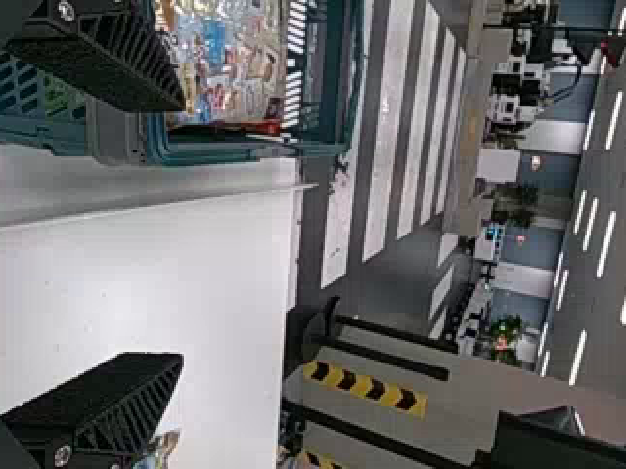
Estimate how far from the lens the spot at pixel x=542, y=202 is. Use metres.
12.85
What is the Euclidean distance between the spot at pixel x=542, y=202 and the spot at pixel x=517, y=38 in metres?
6.72
Taking 4 m as the threshold, is the spot at pixel x=490, y=434 beyond it from the camera?
no
Estimate depth: the spot at pixel x=454, y=213. Use metres.
6.60
